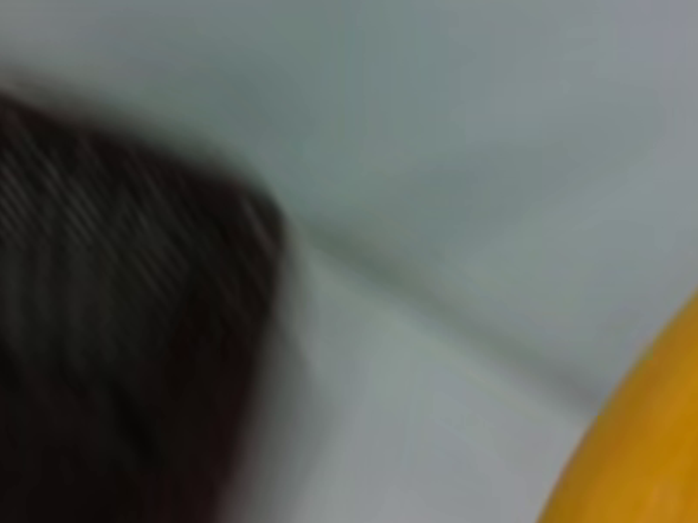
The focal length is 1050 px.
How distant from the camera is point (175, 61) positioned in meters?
0.451

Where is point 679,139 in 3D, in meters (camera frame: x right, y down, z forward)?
(0.122, -0.045, 0.390)

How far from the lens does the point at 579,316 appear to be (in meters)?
0.457

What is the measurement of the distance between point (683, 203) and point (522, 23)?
9.4cm

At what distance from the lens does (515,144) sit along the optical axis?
16.46 inches

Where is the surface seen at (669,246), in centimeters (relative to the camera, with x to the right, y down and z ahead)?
(12.7, -0.6, 42.1)

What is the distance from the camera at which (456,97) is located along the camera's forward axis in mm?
414

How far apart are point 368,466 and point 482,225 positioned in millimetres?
114

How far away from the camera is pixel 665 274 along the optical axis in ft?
1.407

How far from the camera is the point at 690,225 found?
0.411 metres

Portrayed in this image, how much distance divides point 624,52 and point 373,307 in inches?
6.84

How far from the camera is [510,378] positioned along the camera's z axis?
19.34 inches

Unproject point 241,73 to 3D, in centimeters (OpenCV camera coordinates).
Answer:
(-4.6, -8.0, 44.3)

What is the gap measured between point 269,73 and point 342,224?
78 millimetres

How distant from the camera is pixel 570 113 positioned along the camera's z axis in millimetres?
401

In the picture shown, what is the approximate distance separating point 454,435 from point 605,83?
0.174 m

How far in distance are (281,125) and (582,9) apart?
14.0cm

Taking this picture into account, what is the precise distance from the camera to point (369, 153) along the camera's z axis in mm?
445
